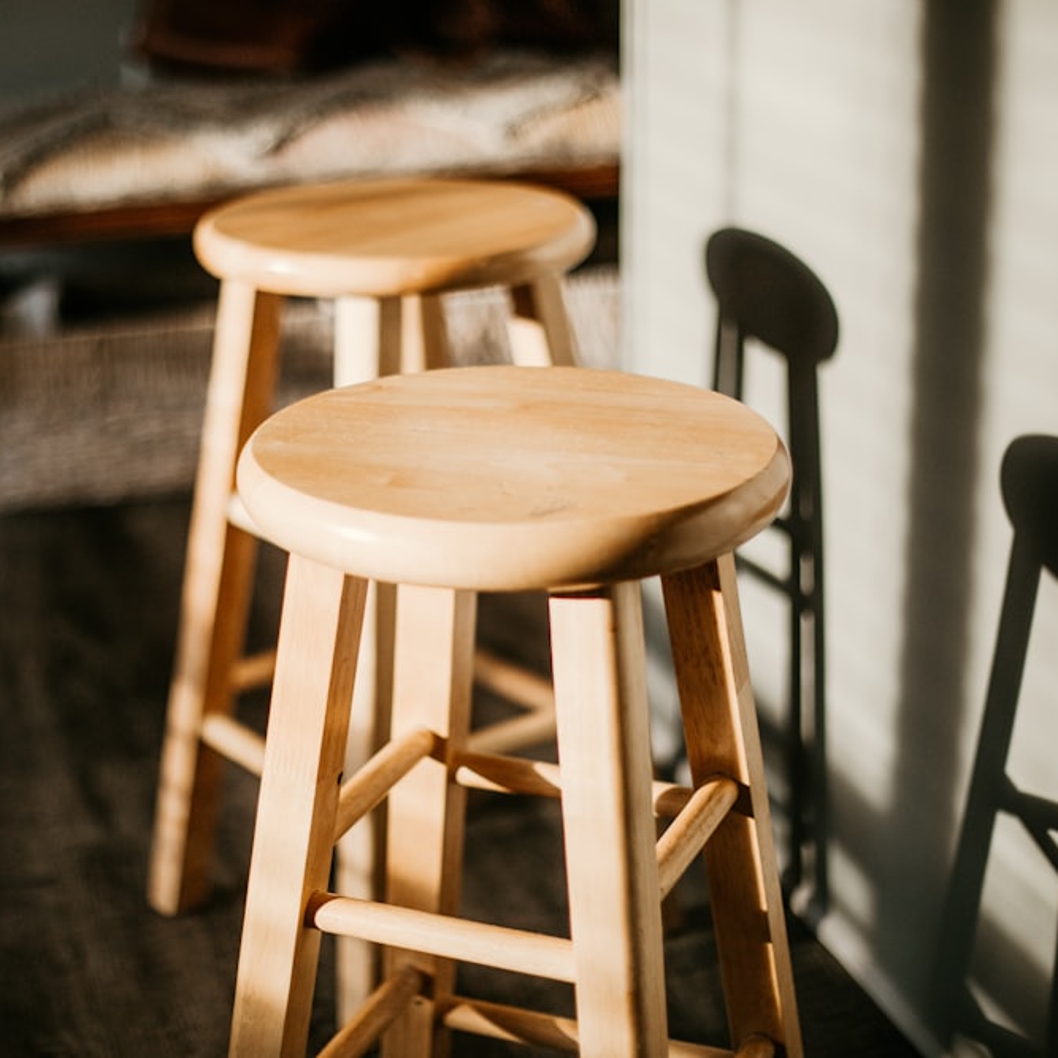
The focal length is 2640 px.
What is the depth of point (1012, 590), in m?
1.627
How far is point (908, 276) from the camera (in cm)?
168.4
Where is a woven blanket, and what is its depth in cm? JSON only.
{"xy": [251, 134], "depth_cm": 275.4}
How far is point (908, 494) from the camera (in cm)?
172.0
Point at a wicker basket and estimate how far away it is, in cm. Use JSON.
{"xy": [157, 392], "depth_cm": 279.1}
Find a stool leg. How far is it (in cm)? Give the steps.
Pixel: (371, 678)
Opposite edges: (346, 1020), (371, 303)
Size in pixels = √((371 - 346)² + (1020 - 303)²) = 717 px
Actual size ≈ 48.2 cm
Depth = focal length × actual size / size in pixels = 2640 × 48.2 / 717 = 177.5 cm
